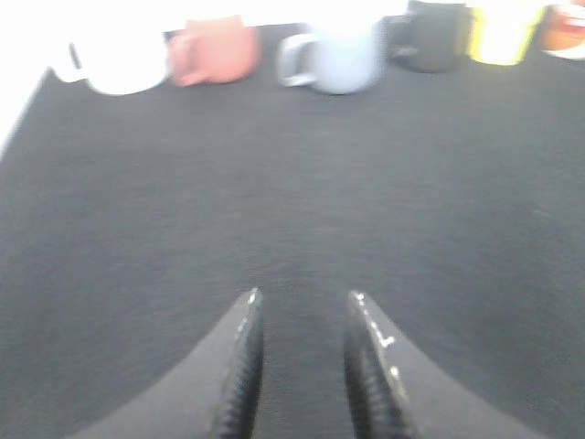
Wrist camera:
1. Could you estimate how much farther pixel x=422, y=240 is from the camera than pixel x=532, y=397 in meters? No need to be exact. Number only.
0.09
2. Could you estimate how much farther pixel x=19, y=267 is from the camera than pixel x=529, y=390 in meters? No need to be exact. Number only.
0.08
3. Depth to pixel x=164, y=363, please. [meters] No need to be exact. Number only.
0.30
4. how far away is pixel x=164, y=363 from pixel x=19, y=267
[meters] No need to be exact. Number only.
0.15
5. Camera-to-pixel x=268, y=299 range in meters? No need to be exact. Number only.
0.33
6. Camera distance of pixel x=60, y=326 in meters? No need to be exact. Number only.
0.32
7. Tell me the distance between pixel x=532, y=397 and pixel x=60, y=326. [meters] No need to be exact. Number only.
0.31
8. Length of the straight line joining pixel x=529, y=390 and pixel x=268, y=299 in meters? No need to be exact. Number only.
0.17
